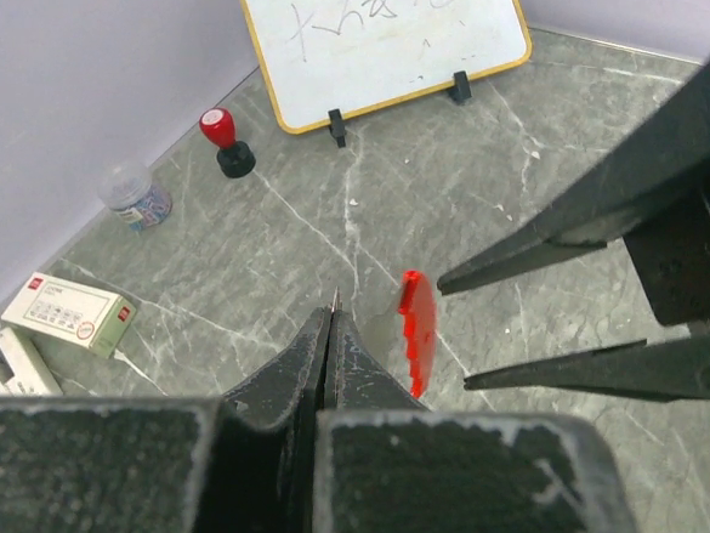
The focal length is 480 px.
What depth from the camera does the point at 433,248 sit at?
0.45 metres

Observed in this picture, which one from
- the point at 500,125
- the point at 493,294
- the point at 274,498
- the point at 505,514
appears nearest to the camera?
the point at 505,514

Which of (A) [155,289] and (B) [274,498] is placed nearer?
(B) [274,498]

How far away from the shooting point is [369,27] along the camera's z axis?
21.03 inches

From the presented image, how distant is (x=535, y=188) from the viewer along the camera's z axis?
468 millimetres

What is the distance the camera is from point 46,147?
1.665 feet

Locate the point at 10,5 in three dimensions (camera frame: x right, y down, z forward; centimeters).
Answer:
(-31.5, -23.8, 42.7)

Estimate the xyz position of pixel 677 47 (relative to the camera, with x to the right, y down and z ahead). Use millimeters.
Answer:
(390, -264, 568)

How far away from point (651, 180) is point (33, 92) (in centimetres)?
55.4

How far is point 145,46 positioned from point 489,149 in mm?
409

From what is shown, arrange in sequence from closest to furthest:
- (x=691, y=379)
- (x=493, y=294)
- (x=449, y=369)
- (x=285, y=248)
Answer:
(x=691, y=379) → (x=449, y=369) → (x=493, y=294) → (x=285, y=248)

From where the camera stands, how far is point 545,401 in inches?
14.28

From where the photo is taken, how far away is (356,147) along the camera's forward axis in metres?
0.54

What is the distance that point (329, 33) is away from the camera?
1.753 ft

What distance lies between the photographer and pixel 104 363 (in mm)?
451

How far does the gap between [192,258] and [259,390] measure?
0.45 metres

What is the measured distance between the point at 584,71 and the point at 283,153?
362 mm

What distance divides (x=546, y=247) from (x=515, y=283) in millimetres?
274

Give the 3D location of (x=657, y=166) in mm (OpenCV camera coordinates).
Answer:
(82, -27, 128)

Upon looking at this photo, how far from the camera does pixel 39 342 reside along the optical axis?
477mm

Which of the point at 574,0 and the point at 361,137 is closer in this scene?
the point at 361,137

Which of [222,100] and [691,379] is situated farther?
[222,100]

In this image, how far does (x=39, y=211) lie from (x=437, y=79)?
474mm
